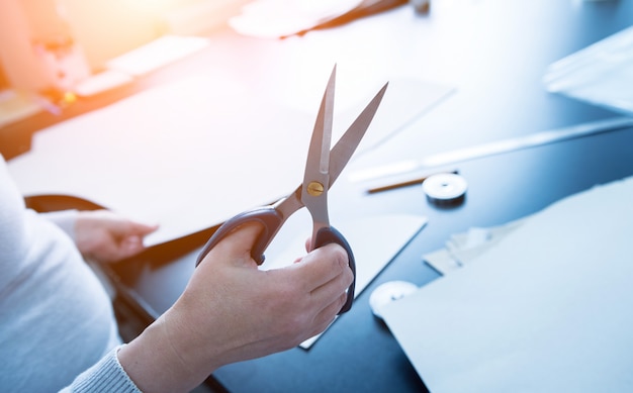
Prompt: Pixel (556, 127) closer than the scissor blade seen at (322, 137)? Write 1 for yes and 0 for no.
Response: 0

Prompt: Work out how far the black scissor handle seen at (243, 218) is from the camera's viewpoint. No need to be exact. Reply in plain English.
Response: The black scissor handle seen at (243, 218) is at a depth of 65 cm.

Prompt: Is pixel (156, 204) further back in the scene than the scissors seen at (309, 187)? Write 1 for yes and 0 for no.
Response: 1

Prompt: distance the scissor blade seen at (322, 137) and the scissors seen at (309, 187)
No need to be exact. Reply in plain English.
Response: The estimated distance from the scissors seen at (309, 187) to the scissor blade seen at (322, 137) is 4 cm.

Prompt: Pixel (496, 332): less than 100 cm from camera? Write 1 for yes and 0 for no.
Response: 1

